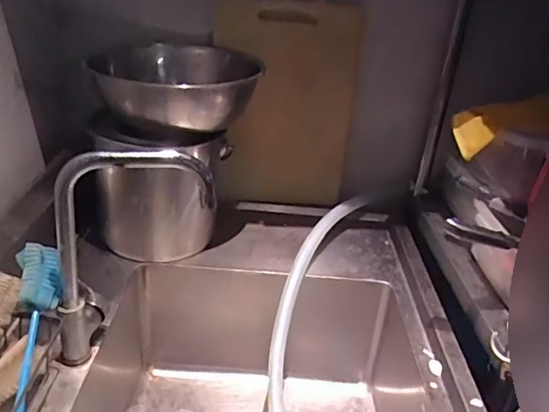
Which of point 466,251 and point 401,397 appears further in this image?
point 401,397

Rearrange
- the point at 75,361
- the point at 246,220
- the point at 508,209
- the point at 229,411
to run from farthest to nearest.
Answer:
the point at 246,220 → the point at 229,411 → the point at 508,209 → the point at 75,361

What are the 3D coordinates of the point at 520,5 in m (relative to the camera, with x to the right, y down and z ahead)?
(0.462, -0.376, 0.937)

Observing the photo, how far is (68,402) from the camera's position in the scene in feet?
2.271

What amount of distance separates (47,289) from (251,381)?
56.7cm

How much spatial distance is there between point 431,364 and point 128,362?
65.4cm

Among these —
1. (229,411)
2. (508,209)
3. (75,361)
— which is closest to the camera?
(75,361)

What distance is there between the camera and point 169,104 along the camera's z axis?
0.888m

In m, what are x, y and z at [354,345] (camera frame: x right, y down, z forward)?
(0.179, 0.310, 1.114)

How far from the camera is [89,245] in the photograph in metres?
1.032

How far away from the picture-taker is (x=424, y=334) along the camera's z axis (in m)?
0.870

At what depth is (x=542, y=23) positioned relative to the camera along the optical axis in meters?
1.041

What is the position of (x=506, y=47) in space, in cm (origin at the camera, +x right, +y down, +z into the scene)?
(49.2, -33.6, 105.8)

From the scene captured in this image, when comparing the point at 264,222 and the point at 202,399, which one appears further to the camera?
the point at 264,222

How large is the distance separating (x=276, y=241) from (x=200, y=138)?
32.7 cm

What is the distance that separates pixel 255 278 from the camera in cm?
102.5

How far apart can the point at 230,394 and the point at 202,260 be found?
12.29 inches

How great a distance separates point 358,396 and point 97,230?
69.2cm

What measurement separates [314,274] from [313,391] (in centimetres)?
30.0

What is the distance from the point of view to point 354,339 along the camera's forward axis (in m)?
1.108

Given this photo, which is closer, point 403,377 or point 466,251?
point 466,251

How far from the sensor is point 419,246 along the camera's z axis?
1122 millimetres

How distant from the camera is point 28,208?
87.8cm
